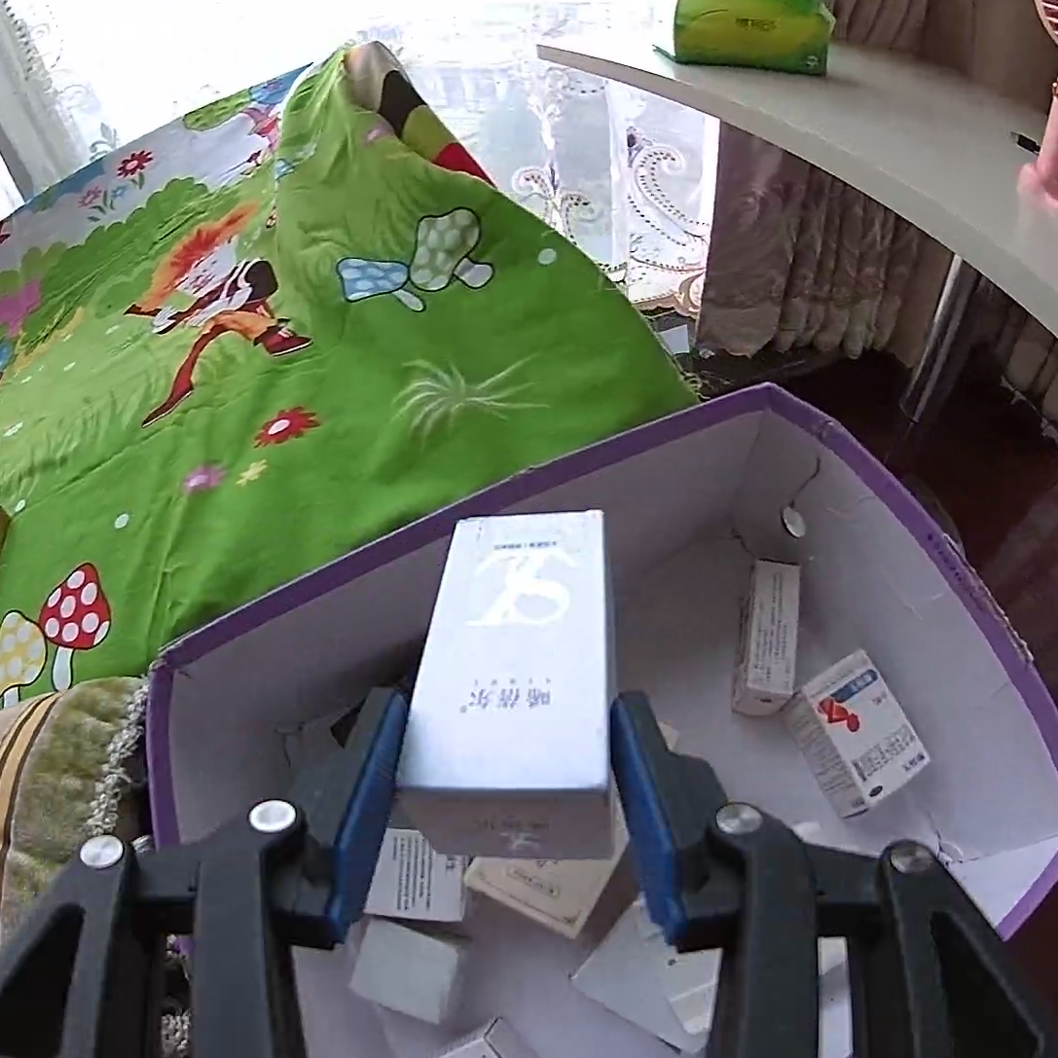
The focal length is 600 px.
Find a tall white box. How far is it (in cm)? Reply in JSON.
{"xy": [516, 662], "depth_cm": 12.2}
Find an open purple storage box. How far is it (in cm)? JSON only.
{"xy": [987, 612], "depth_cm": 17.2}
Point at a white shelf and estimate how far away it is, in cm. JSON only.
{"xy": [937, 166], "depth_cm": 21.1}
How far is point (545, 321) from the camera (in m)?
0.281
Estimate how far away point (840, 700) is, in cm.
23.4
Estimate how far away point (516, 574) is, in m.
0.140
